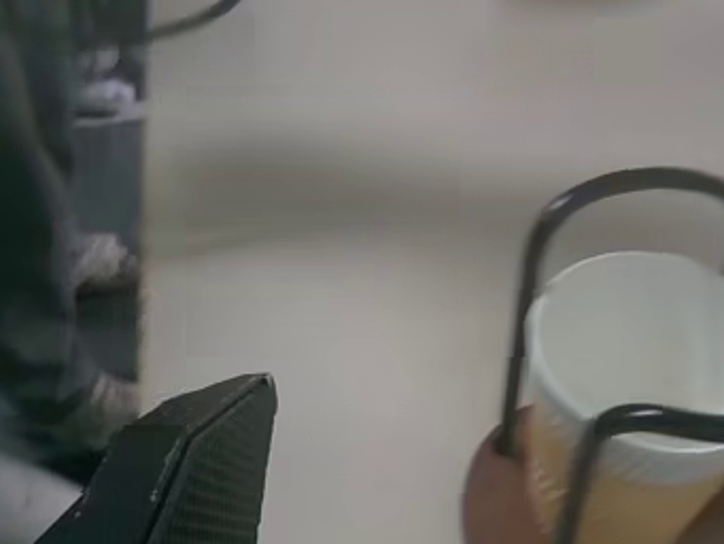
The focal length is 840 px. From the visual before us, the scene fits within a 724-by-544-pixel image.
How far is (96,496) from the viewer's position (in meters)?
0.07

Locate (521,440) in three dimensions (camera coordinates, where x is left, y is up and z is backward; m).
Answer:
(-0.059, -0.063, -0.305)

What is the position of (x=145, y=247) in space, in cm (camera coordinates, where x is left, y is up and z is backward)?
(9.9, 1.1, -40.1)

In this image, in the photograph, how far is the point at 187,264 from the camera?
390mm

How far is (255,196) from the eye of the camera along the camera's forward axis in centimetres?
41.9

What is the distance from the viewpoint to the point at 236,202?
0.42 meters

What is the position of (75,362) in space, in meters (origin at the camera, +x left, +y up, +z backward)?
(0.365, -0.117, -1.109)

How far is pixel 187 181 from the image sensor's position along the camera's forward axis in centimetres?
42.9

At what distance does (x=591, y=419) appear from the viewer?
0.19 metres

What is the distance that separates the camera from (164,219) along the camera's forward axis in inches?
16.21

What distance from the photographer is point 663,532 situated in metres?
0.24

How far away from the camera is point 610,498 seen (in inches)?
8.95
